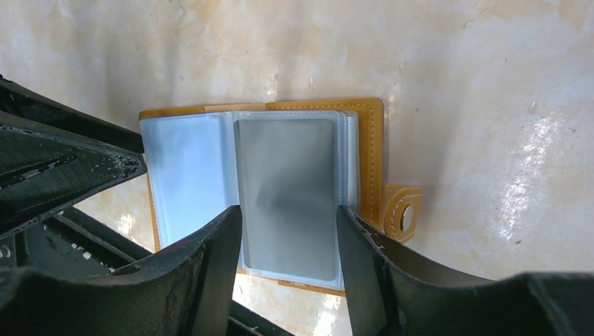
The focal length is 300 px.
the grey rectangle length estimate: 0.08 m.
